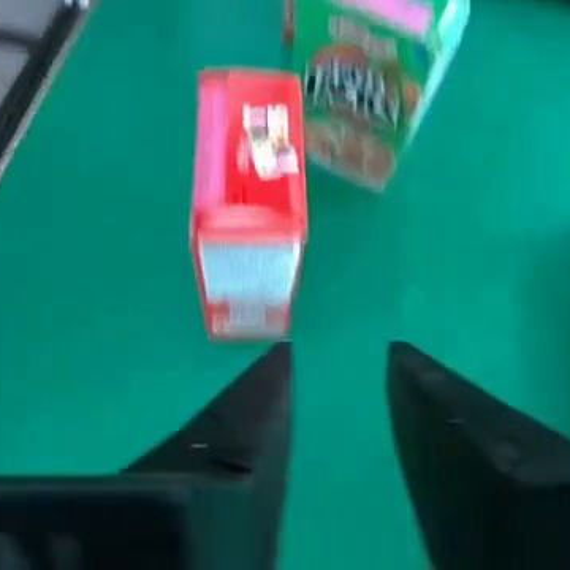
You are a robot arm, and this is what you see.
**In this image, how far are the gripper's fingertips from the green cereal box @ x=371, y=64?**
19.0 centimetres.

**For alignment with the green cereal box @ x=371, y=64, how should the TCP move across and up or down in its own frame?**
2.2 centimetres to the right, 6.8 centimetres up.

